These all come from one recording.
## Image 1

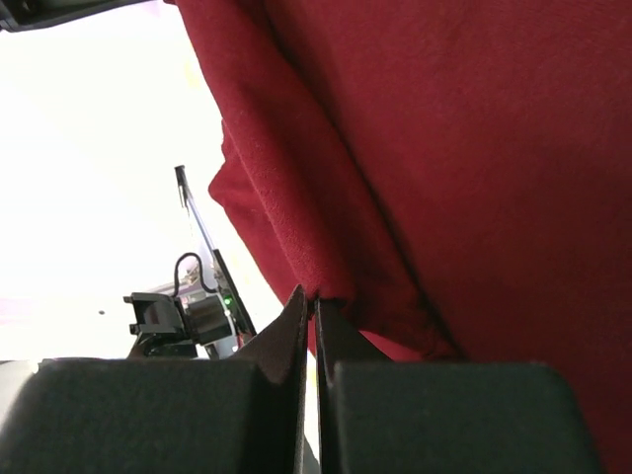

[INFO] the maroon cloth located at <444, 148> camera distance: 115 millimeters
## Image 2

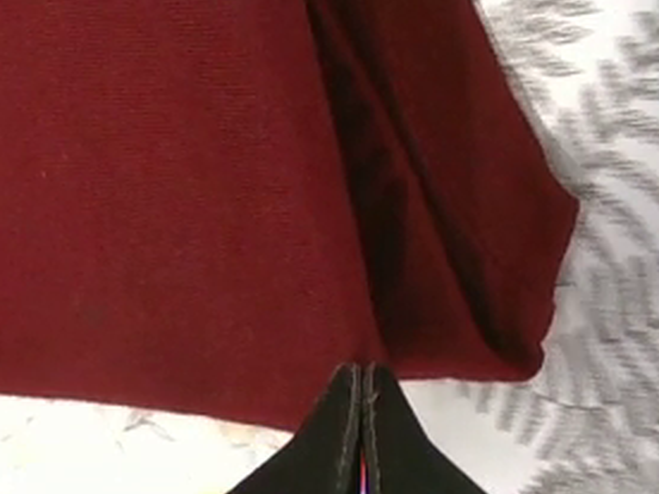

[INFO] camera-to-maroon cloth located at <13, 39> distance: 208 millimeters
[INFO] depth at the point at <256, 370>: 207 millimeters
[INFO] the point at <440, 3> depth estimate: 166 millimeters
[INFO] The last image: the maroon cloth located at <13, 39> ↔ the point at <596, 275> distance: 134 millimeters
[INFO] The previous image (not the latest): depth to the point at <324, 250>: 136 millimeters
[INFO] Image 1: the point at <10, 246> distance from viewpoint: 661 millimeters
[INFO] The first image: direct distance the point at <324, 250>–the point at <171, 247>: 750 millimeters
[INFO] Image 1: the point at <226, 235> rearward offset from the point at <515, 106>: 391 millimeters
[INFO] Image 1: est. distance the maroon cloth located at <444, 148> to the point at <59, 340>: 461 millimeters
